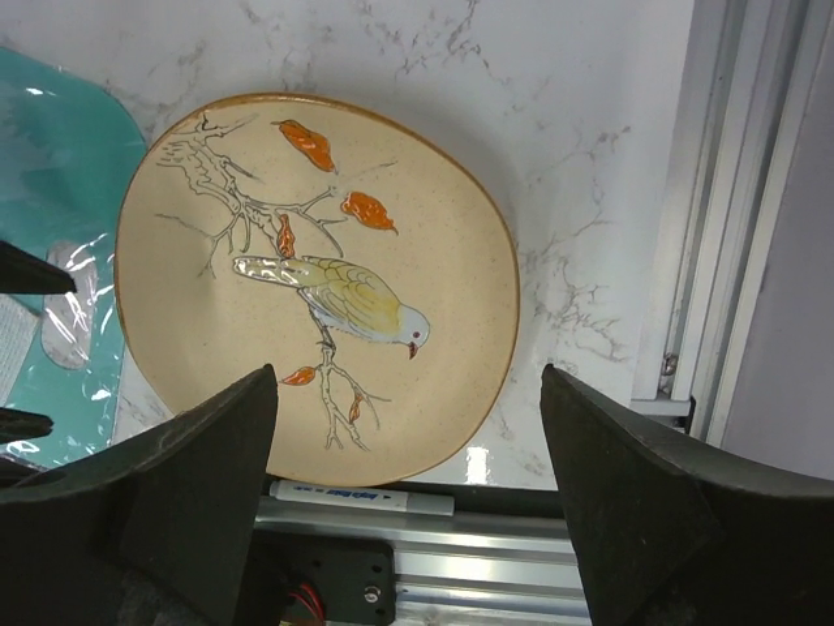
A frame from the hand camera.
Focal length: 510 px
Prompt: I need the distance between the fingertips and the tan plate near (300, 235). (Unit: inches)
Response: 5.0 inches

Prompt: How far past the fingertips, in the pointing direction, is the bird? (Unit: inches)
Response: 3.6 inches

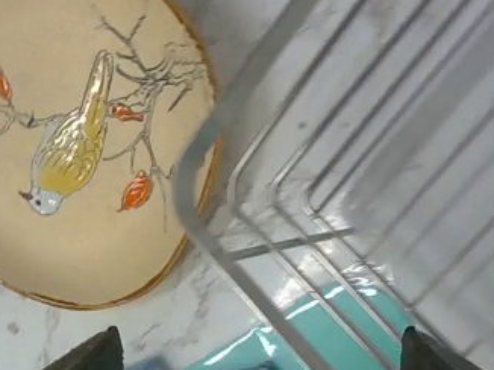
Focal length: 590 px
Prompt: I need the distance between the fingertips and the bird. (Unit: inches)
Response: 9.0 inches

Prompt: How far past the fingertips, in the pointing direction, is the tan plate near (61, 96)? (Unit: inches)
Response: 7.9 inches

